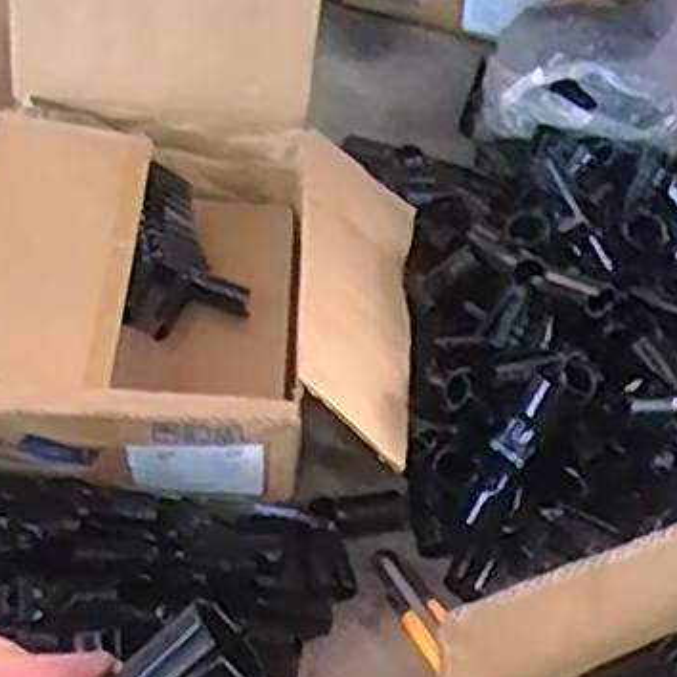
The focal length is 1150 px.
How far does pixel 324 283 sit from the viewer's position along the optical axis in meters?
0.888

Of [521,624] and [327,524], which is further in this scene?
[327,524]

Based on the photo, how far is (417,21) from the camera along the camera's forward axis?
136.4cm

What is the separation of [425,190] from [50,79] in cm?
36.4

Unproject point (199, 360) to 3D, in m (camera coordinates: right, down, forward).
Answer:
(-0.116, 0.018, 0.953)

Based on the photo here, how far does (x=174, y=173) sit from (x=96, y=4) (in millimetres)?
173

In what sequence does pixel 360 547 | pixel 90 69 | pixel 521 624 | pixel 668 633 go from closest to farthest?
pixel 521 624, pixel 668 633, pixel 360 547, pixel 90 69

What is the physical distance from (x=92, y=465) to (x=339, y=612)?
21.7cm

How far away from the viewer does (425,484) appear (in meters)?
0.928

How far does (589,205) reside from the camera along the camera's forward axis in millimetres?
1015

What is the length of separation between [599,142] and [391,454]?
0.416 m

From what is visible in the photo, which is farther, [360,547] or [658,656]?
[360,547]

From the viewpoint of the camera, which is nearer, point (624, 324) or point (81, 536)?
point (81, 536)

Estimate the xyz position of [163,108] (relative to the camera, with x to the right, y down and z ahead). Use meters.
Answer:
(-0.158, -0.207, 1.032)

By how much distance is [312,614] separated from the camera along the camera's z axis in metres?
0.860

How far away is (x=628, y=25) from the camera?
4.296 ft

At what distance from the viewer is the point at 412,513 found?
92.5 cm

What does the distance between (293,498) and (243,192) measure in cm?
32.2

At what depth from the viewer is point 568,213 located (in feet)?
3.329

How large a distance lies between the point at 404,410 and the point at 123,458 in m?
0.225

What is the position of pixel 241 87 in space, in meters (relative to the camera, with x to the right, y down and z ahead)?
(-0.086, -0.221, 1.018)

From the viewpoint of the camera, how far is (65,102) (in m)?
1.013

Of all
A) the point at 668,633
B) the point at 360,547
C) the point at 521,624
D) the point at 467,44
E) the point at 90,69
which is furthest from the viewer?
the point at 467,44
